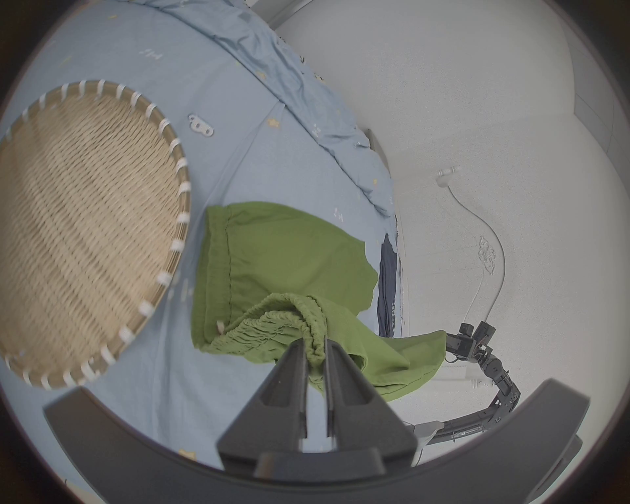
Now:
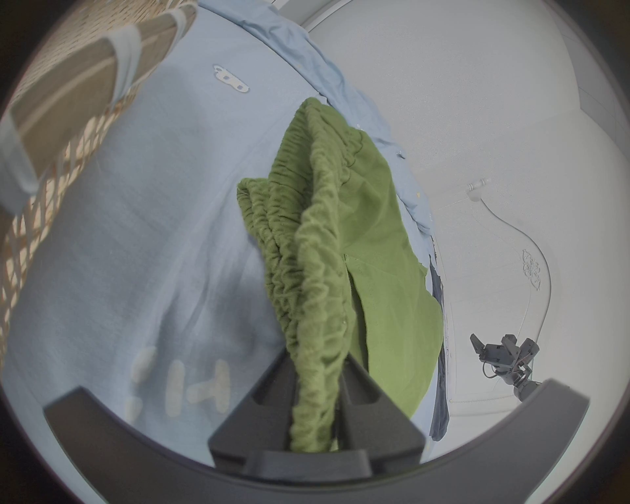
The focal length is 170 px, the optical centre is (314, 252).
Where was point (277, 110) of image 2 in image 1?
[233, 143]
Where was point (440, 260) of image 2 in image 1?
[402, 238]
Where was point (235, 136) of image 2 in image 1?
[207, 177]
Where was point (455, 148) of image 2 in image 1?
[432, 134]
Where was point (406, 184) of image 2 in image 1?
[361, 172]
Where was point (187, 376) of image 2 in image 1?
[193, 284]
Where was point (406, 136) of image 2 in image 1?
[383, 119]
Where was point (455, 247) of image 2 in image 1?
[416, 228]
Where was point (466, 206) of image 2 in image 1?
[432, 191]
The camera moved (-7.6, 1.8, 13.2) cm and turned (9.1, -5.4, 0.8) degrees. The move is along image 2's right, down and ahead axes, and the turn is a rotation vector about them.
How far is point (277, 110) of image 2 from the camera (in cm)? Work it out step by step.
In image 1: (233, 143)
Lens distortion: too large to triangulate
Estimated depth ≈ 15.9 cm
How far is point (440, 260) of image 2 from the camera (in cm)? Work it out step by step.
In image 1: (402, 238)
Lens distortion: too large to triangulate
Estimated depth ≈ 92.6 cm
